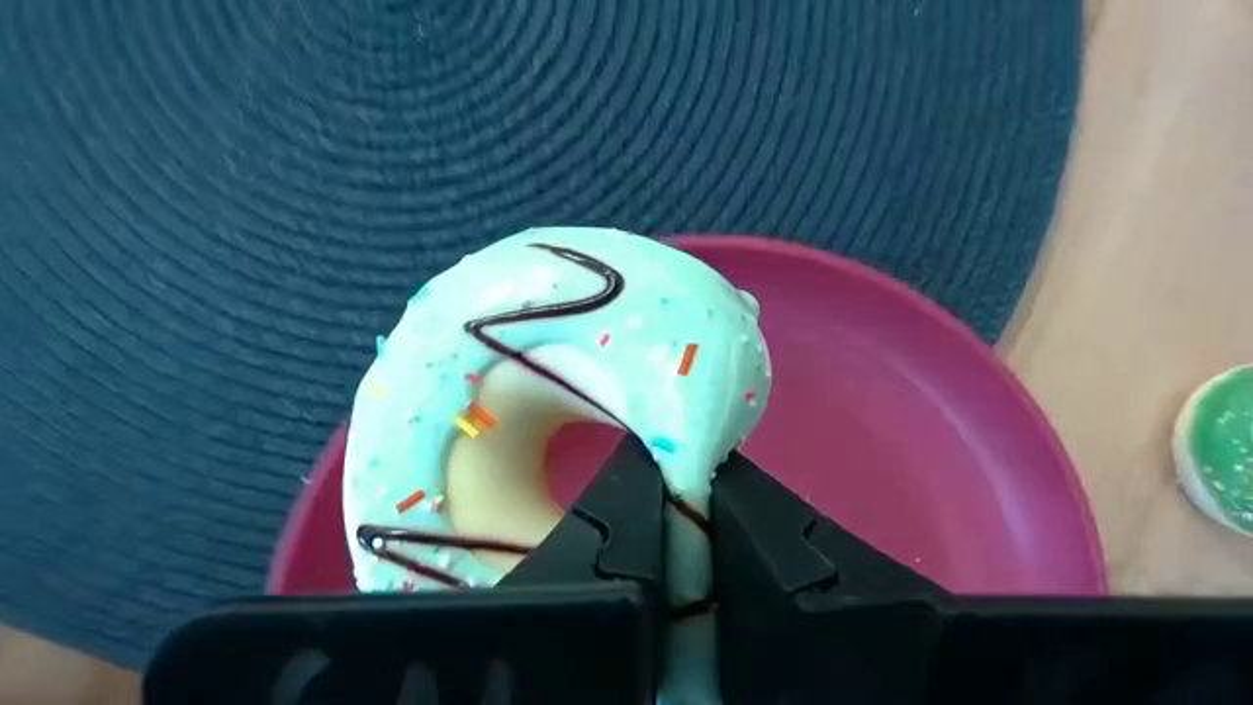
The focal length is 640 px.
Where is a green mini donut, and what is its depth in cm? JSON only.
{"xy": [1210, 447], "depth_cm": 17.3}
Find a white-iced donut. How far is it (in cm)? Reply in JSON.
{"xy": [580, 324], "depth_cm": 9.8}
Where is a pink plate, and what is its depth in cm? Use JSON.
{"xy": [907, 437], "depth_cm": 17.1}
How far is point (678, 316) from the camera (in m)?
0.096
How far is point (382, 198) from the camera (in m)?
0.165
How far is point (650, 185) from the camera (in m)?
0.171
